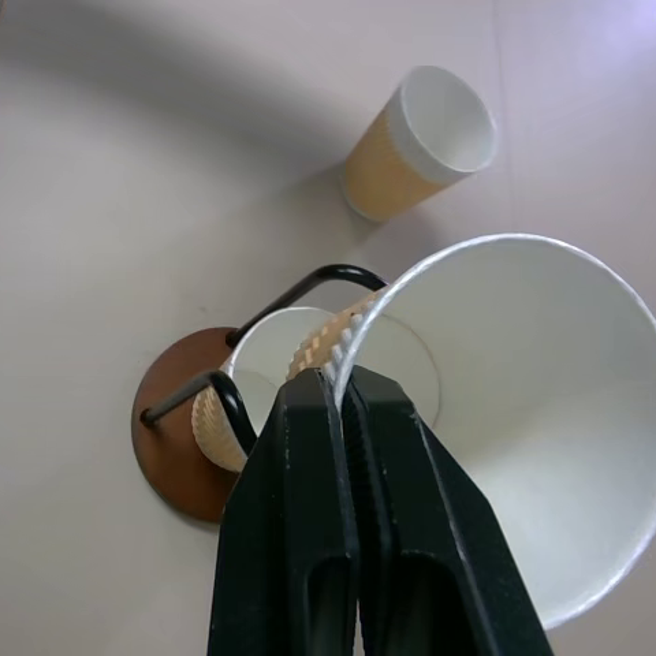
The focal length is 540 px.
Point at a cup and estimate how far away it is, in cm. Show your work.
Location: (381, 176)
Edges: (374, 221), (470, 88)
Span in the image = √((470 − 374)² + (221 − 88)²) = 164 px
Physical span ≈ 10.2 cm
Depth = focal length × physical span ÷ span in the image = 540 × 10.2 ÷ 164 = 33.6 cm
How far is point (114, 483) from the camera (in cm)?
27.0
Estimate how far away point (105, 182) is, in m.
0.31
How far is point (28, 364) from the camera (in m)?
0.27
